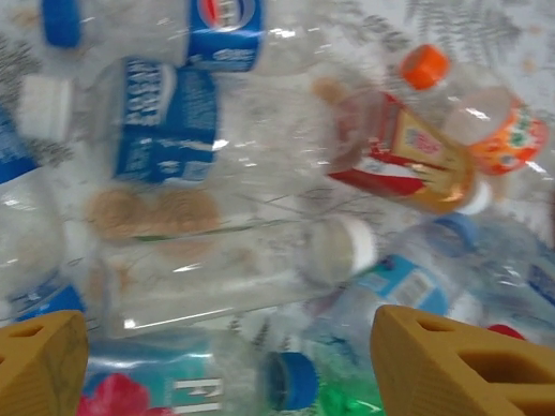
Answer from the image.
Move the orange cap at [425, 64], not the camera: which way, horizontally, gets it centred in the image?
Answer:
Left
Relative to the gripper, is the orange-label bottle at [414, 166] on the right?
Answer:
Yes
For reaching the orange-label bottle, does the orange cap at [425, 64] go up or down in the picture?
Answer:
Down
